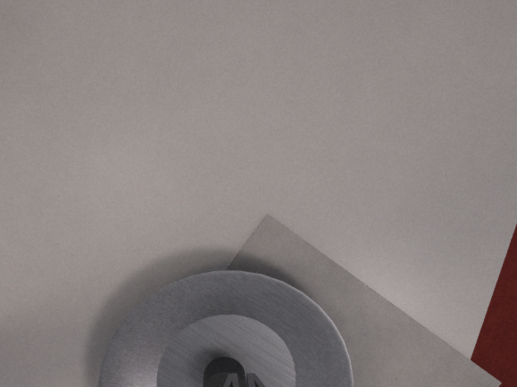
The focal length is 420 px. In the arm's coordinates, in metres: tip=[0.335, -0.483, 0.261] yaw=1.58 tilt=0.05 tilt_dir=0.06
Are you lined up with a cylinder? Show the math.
Cylinder: at (220, 372)
Spot straight below the gripper: (225, 232)
Error right in the picture ~ -0.004 m
Error up in the picture ~ -0.110 m
Picture right, in the arm's axes = (cos(yaw), sin(yaw)) = (cos(1.58), sin(1.58)) = (-0.009, 1.000)
Picture up, in the arm's axes = (-sin(yaw), cos(yaw)) = (-1.000, -0.009)
Move = error right * picture right + error up * picture up = -0.004 * (-0.009, 1.000) + (-0.110) * (-1.000, -0.009) = (0.110, -0.003) m
New position = tip + move = (0.335, -0.483) + (0.110, -0.003) = (0.445, -0.486) m
Length of the move = sqrt(0.110**2 + (-0.003)**2) = 0.110 m
Lined up (within 0.02 m)? 0.110 >= 0.02, so no
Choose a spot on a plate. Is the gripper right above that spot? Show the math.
Plate: at (229, 328)
Spot straight below the gripper: (225, 232)
Error right in the picture ~ 0.003 m
Error up in the picture ~ -0.084 m
Picture right, in the arm's axes = (cos(yaw), sin(yaw)) = (cos(1.58), sin(1.58)) = (-0.009, 1.000)
Picture up, in the arm's axes = (-sin(yaw), cos(yaw)) = (-1.000, -0.009)
Move = error right * picture right + error up * picture up = 0.003 * (-0.009, 1.000) + (-0.084) * (-1.000, -0.009) = (0.084, 0.004) m
New position = tip + move = (0.335, -0.483) + (0.084, 0.004) = (0.419, -0.479) m
Length of the move = sqrt(0.084**2 + 0.004**2) = 0.084 m
Lined up (within 0.02 m)? 0.084 >= 0.02, so no
